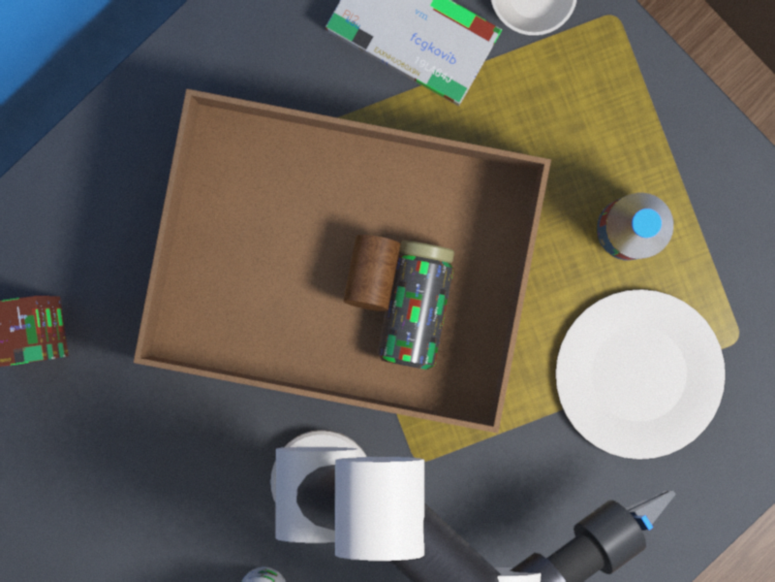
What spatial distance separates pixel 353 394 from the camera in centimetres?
267.1

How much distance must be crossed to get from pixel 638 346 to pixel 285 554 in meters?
0.462

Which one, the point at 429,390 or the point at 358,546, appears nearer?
the point at 358,546

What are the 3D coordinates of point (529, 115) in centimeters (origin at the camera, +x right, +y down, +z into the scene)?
(16.0, -19.7, 267.5)

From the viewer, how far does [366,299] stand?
258.9cm

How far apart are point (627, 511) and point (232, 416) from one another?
48.3 centimetres

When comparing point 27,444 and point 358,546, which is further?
point 27,444

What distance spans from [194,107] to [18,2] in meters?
0.285

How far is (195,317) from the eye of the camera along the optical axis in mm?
2671

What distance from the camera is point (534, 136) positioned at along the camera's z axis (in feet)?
8.777

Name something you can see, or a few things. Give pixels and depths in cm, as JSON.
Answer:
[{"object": "cylinder", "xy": [371, 273], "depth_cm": 259.3}, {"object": "bottle", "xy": [635, 227], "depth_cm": 246.3}]

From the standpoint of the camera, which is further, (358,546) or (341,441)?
(341,441)

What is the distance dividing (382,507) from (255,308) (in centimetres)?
46.2

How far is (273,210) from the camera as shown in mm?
2672

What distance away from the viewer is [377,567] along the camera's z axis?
2.674m

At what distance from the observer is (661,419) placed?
2.668 metres

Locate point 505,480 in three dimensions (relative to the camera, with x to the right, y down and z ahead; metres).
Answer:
(0.133, 0.214, 2.675)

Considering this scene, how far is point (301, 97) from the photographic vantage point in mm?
2677
